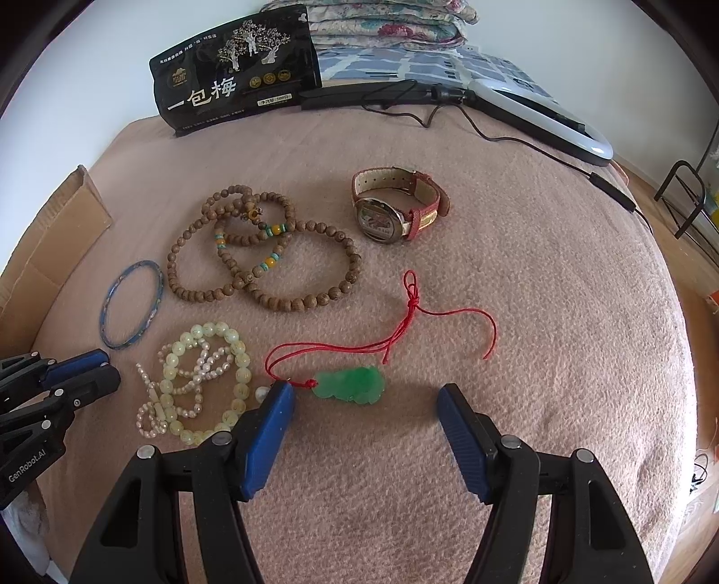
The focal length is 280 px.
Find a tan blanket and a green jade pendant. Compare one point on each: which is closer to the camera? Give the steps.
Tan blanket: pixel (365, 497), depth ≈ 9.8 cm
Green jade pendant: pixel (363, 384), depth ≈ 11.8 cm
Depths: 9.8 < 11.8
Answer: tan blanket
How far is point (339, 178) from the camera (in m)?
0.191
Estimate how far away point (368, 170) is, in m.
0.169
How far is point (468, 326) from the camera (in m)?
0.132
